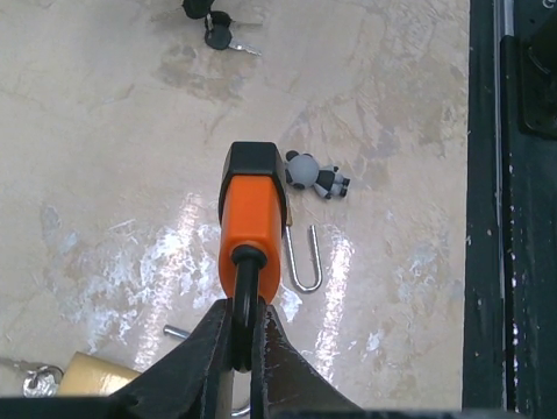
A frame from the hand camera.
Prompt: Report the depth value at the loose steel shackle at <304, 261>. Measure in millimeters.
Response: 353 mm

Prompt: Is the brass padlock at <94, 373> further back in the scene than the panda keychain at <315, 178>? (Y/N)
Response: N

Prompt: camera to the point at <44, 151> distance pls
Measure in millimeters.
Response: 352 mm

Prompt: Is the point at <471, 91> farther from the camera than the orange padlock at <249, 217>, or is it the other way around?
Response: the point at <471, 91>

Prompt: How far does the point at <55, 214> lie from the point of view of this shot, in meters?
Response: 0.332 m

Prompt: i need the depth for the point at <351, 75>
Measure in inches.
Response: 17.6 in

